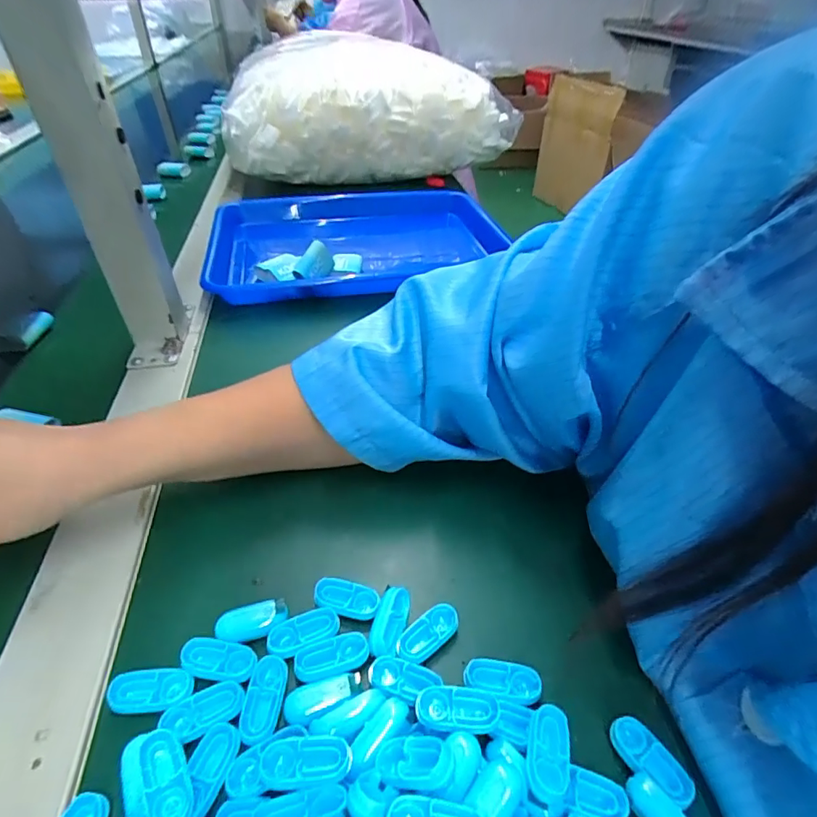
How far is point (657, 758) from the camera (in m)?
0.198
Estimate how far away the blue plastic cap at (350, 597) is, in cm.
24.9
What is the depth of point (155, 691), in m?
0.211
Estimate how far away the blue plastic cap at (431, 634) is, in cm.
23.7
